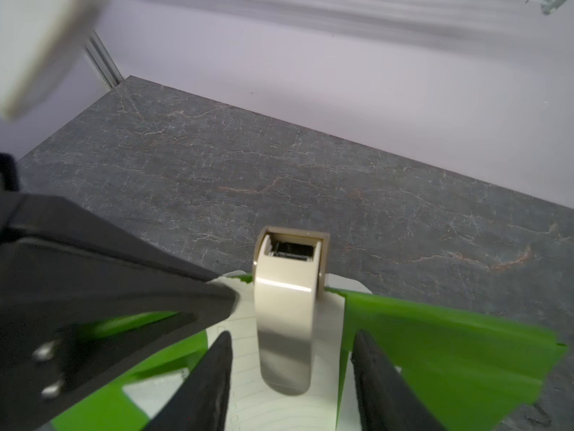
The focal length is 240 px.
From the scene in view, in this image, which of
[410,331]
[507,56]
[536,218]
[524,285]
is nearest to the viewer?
[410,331]

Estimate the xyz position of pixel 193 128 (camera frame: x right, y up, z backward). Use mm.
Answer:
(-198, 172, -509)

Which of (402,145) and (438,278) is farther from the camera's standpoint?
(402,145)

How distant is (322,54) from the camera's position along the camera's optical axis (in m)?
0.376

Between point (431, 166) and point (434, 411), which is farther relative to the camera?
point (431, 166)

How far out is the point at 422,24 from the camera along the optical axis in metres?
0.296

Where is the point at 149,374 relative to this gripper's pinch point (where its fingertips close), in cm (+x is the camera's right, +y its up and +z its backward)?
(-6.9, -2.3, -2.4)

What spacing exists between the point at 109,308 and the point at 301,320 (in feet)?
0.212

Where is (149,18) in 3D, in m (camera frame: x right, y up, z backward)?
(-0.267, 0.358, -0.466)

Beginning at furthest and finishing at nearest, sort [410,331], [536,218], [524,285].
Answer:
1. [536,218]
2. [524,285]
3. [410,331]

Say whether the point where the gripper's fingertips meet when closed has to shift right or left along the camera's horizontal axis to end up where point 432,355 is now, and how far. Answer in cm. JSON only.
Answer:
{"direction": "right", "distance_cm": 5.9}

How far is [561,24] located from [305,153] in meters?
0.344

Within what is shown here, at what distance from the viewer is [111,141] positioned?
1.639 ft

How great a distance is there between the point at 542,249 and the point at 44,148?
90.0 centimetres

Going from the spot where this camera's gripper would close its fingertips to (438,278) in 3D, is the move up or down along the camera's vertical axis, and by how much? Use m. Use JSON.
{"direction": "down", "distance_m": 0.032}

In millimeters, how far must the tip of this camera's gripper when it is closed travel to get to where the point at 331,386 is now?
41

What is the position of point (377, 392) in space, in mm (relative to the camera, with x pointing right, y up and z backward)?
(27, -49, -73)

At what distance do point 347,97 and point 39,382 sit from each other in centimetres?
44.1

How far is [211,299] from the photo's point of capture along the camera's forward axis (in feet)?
0.331

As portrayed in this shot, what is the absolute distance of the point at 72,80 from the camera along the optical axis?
544 millimetres

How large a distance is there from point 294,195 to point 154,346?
332mm

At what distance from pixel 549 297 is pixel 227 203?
0.475m

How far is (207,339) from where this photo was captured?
0.401 feet

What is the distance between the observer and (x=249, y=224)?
39.0cm

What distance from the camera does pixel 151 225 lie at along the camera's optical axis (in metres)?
0.397

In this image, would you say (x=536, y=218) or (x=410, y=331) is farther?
(x=536, y=218)

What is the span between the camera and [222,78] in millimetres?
497
